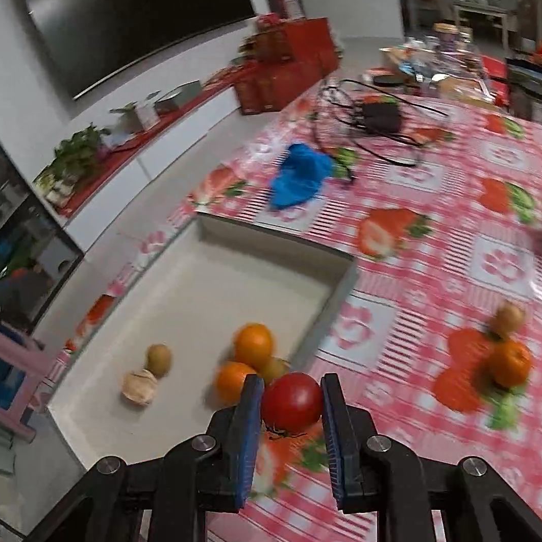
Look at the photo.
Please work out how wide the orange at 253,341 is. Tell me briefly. About 3.2cm, judging by the image.
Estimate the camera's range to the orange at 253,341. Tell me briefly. The depth is 23.9cm.
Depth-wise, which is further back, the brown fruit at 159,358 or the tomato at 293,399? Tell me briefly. The brown fruit is further.
